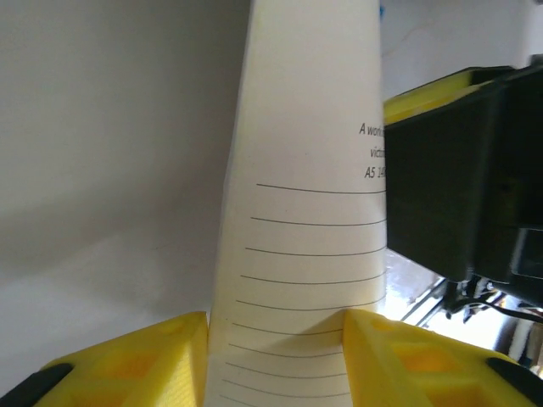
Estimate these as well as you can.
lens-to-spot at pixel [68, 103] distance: 9.3 centimetres
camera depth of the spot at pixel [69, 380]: 6.0 centimetres
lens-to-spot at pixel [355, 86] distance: 8.7 centimetres
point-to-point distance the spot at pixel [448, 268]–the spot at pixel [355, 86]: 6.5 centimetres
